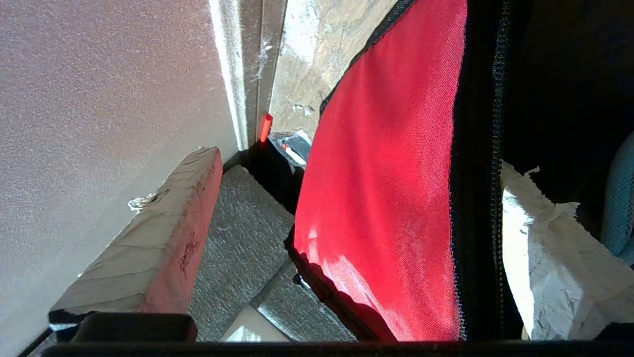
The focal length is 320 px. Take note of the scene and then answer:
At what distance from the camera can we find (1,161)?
0.197 m

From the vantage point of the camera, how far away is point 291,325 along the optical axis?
75.3cm

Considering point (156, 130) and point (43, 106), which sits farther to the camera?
point (156, 130)

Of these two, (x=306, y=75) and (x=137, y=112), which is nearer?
(x=137, y=112)

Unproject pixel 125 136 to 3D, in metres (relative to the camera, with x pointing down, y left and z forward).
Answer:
(-0.042, 0.179, 0.291)

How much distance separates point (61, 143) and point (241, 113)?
0.294 metres

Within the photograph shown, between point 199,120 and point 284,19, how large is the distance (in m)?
0.170

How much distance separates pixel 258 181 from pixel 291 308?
31.4cm

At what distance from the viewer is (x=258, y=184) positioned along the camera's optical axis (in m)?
0.754

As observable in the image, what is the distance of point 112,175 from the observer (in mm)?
333

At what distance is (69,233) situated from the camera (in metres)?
0.357

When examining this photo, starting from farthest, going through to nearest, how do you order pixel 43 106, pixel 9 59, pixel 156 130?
pixel 156 130
pixel 43 106
pixel 9 59

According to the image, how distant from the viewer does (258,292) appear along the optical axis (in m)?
0.717

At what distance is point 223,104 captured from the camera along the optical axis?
1.446ft

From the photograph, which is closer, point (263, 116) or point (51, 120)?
point (51, 120)

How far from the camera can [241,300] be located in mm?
707

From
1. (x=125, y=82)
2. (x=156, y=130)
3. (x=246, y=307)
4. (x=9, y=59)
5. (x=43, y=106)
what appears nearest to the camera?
(x=9, y=59)

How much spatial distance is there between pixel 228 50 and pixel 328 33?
0.324ft

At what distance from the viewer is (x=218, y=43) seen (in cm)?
29.6

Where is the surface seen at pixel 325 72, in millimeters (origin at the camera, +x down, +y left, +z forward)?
(-123, -7, 360)

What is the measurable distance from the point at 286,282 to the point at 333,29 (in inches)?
24.13

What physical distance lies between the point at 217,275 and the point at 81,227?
36.8 cm

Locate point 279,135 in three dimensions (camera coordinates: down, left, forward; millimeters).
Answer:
(-97, 84, 675)
